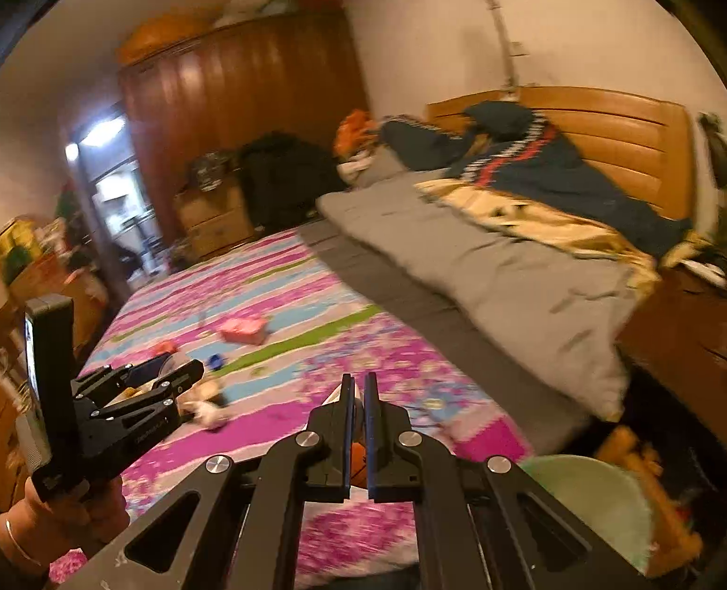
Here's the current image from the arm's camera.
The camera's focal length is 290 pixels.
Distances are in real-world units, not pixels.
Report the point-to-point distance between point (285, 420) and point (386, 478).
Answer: 412 millimetres
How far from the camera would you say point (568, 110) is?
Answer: 723 millimetres
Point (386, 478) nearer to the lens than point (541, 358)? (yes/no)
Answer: yes
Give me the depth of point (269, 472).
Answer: 64 millimetres
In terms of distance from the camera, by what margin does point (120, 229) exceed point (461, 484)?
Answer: 3280 millimetres
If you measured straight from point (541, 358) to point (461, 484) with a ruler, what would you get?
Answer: 423 millimetres
